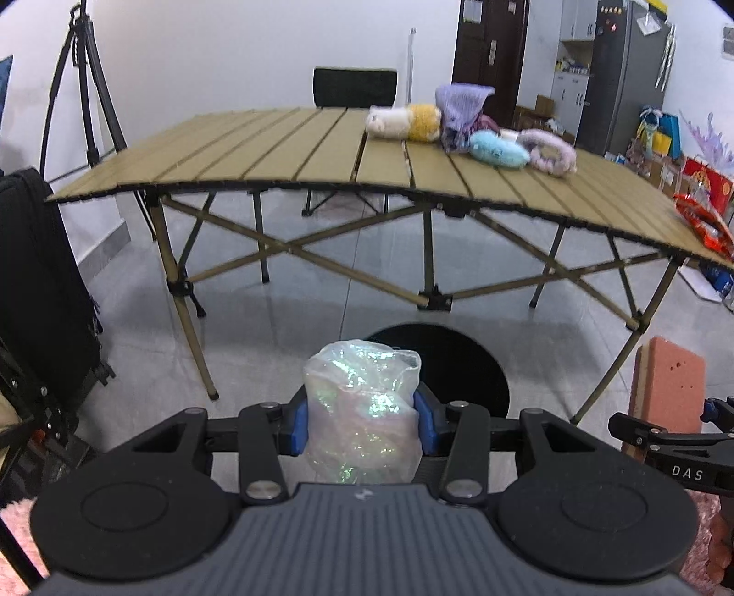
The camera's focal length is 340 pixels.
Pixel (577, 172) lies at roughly twenty inches from the camera.
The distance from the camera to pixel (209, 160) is fifteen inches.
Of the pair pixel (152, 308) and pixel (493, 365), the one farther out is pixel (152, 308).
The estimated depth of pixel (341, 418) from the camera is five inches.
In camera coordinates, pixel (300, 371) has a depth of thirty inches.
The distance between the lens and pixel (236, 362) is thirty inches.
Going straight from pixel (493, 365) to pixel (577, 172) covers fifteen inches.
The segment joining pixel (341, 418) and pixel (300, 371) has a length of twenty-six inches.
